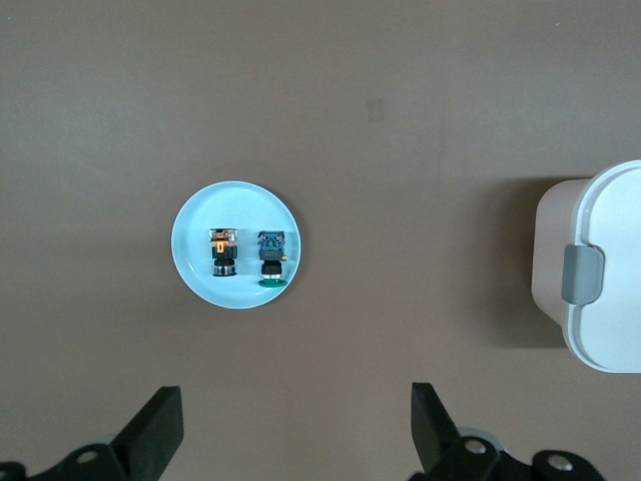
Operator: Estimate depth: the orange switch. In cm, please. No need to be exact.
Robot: 53 cm
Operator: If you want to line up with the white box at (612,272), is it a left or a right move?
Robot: Right
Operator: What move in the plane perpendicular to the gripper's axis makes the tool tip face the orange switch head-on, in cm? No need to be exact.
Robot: Left by 13 cm, then up by 2 cm
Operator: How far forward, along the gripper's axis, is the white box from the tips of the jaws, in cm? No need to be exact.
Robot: 25 cm
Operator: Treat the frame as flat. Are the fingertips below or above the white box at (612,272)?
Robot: Below
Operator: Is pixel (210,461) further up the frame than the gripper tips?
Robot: No
